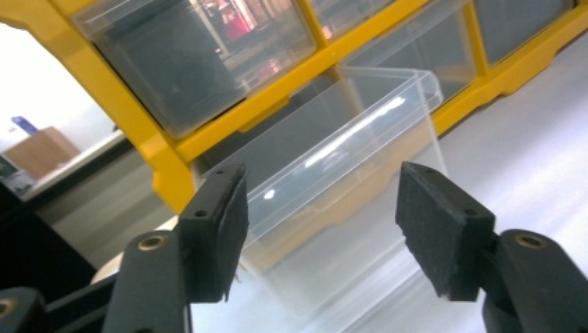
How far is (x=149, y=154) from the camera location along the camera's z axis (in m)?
0.17

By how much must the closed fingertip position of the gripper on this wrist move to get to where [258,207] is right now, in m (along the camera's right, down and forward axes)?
(-0.023, 0.009, 0.005)

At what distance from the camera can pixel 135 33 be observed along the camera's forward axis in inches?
6.41

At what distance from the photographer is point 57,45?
5.78 inches

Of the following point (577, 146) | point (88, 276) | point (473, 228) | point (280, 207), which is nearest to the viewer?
point (473, 228)

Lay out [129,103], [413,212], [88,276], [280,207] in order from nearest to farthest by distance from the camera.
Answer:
[413,212], [280,207], [129,103], [88,276]

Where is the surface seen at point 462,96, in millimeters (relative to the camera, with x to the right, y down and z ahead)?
(139, -58, 248)

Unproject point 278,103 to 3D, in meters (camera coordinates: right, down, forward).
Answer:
(-0.011, -0.042, 0.200)

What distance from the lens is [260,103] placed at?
0.19 m

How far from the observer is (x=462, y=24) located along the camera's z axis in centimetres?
23.3

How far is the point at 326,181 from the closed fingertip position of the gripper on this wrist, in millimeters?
10

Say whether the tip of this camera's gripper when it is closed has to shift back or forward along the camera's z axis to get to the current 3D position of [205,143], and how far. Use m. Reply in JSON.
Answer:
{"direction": "forward", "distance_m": 0.074}

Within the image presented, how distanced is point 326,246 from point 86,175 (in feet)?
3.98

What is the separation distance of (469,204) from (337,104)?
0.454 feet

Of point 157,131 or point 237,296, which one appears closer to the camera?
point 157,131

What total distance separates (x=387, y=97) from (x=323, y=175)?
4.2 cm

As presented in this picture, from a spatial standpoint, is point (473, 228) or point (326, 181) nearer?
point (473, 228)

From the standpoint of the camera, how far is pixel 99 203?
1.15m

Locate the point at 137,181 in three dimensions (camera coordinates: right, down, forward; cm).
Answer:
(-63.8, 5.9, 122.4)

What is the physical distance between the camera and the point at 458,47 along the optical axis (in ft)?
0.79

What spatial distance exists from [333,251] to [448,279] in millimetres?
153

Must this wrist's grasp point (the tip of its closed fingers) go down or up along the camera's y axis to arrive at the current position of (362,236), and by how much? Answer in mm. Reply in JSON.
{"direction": "down", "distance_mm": 42}

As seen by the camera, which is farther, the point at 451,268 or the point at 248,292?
the point at 248,292

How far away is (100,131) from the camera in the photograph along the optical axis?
1213 mm

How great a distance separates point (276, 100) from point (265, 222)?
10.0 centimetres

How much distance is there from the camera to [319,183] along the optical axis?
0.402ft

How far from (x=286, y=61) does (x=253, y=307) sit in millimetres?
172
